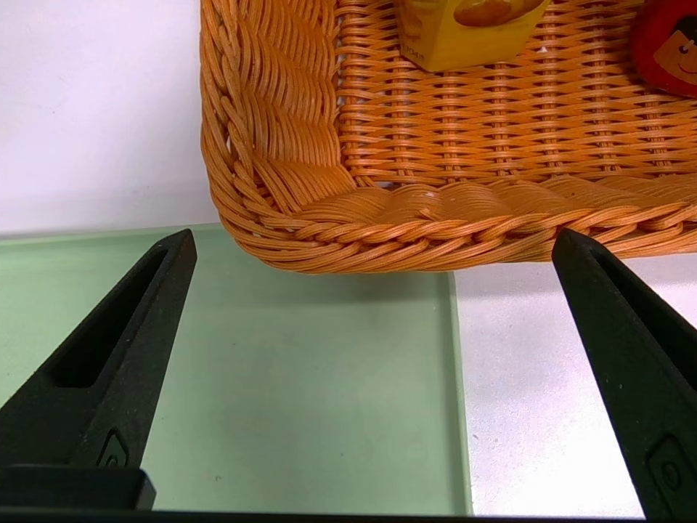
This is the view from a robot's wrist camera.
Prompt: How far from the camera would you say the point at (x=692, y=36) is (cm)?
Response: 17.8 centimetres

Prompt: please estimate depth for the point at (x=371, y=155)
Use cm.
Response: 22.1 centimetres

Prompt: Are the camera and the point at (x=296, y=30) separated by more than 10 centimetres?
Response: yep

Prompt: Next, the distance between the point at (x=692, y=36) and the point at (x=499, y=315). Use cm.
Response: 13.1 centimetres

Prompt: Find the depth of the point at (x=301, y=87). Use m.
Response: 0.198 metres

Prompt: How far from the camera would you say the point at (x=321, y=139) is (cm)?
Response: 20.8 centimetres

